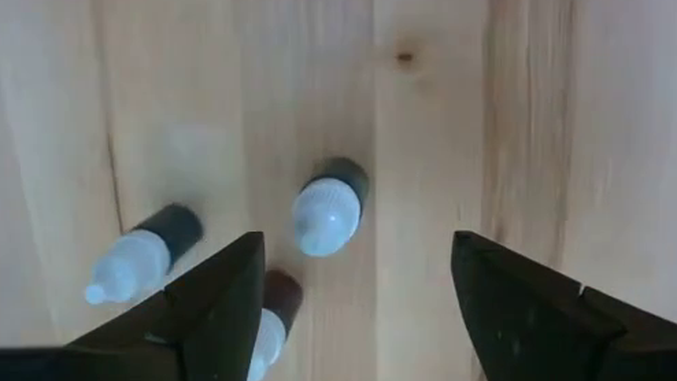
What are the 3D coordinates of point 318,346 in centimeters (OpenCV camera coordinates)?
(-0.7, 5.7, 16.6)

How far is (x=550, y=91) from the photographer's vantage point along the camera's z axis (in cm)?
13.1

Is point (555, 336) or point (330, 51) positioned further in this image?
point (330, 51)

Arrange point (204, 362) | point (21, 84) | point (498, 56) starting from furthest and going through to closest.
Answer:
point (21, 84)
point (498, 56)
point (204, 362)

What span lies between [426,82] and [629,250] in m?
0.082

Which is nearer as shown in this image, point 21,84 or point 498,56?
point 498,56

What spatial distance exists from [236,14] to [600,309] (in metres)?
0.123

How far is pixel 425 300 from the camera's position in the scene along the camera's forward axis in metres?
0.155

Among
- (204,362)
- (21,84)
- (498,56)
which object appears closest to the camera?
(204,362)

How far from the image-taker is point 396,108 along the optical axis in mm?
139

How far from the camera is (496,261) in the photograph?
9.1 centimetres

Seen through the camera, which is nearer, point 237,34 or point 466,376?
point 237,34

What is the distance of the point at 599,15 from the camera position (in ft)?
0.407

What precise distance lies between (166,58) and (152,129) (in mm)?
25

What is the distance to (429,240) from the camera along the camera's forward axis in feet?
0.488

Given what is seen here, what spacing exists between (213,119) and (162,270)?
0.168 feet

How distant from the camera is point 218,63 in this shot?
0.142 m

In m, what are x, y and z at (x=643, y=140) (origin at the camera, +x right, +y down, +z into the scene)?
(0.089, -0.015, 0.132)

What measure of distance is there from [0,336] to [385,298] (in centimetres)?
16.6

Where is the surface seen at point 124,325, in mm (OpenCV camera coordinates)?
(-30, 19, 62)

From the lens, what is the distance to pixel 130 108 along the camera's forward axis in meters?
0.151

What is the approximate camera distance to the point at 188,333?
0.060 m
